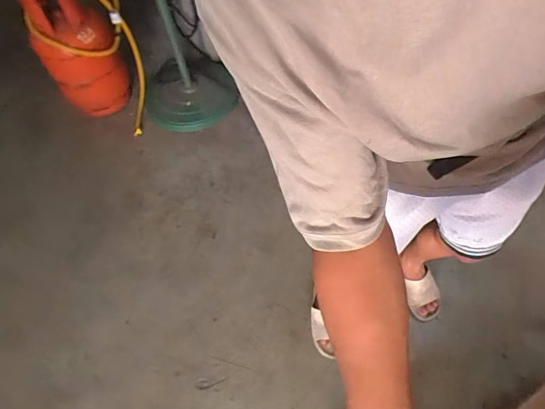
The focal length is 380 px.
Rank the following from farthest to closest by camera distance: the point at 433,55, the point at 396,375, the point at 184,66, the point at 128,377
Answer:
the point at 184,66 → the point at 128,377 → the point at 396,375 → the point at 433,55

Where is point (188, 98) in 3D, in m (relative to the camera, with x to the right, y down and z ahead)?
(-0.399, -0.501, 1.806)

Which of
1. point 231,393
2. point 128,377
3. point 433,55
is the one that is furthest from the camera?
point 128,377

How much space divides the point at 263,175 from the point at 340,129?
1.34 m

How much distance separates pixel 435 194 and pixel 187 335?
3.407 ft

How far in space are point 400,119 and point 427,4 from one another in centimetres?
11.1

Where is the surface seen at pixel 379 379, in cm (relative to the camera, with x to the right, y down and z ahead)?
(9.9, 16.0, 34.6)

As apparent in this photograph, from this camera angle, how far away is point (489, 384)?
1.19 metres

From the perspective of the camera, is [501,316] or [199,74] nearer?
[501,316]

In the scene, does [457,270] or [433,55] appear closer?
[433,55]

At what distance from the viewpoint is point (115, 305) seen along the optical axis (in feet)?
4.55

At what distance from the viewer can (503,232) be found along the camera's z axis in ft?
2.40

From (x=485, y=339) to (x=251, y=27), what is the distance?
4.541ft

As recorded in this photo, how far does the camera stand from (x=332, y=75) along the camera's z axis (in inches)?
10.44

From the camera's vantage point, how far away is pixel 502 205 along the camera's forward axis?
658mm

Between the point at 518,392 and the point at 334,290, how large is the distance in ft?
3.86

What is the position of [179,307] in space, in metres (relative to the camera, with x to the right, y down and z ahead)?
(-0.335, 0.371, 1.376)

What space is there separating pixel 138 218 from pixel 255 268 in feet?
1.72

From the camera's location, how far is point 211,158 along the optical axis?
168.9 cm

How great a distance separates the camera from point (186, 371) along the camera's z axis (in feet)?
4.10

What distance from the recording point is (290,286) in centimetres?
135.5

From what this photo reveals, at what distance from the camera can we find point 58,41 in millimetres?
1449
